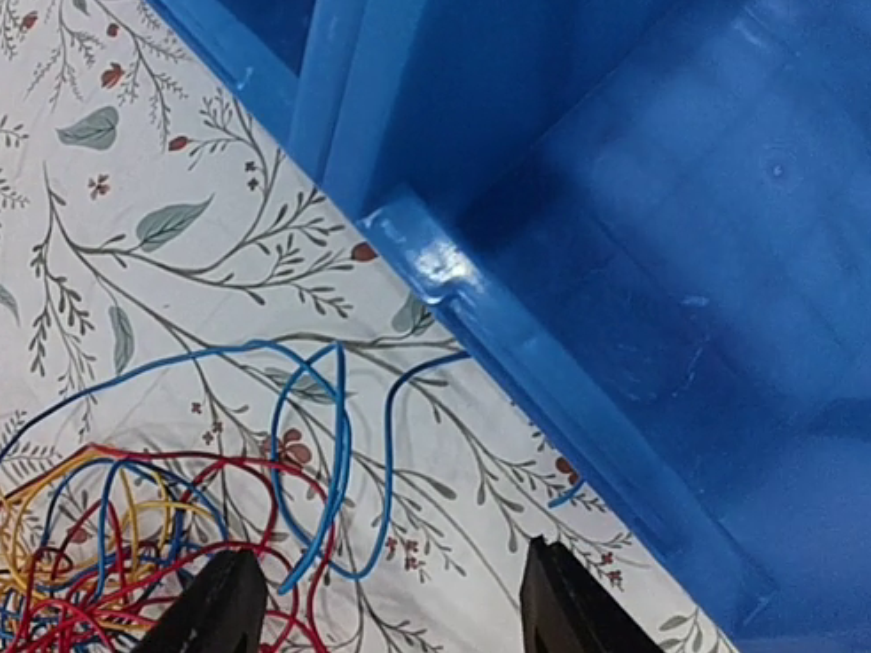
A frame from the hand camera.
left or right of the gripper, the blue bin at x=616, y=87?

right

For alignment with the blue bin at x=616, y=87, how much vertical motion in the tool frame does the gripper need, in cm? Leave out the unit. Use signs: + is down.

-6.2

How far must I push the gripper forward so the fingertips line up with the blue bin at x=616, y=87, in cm? Leave out the unit.

12.6

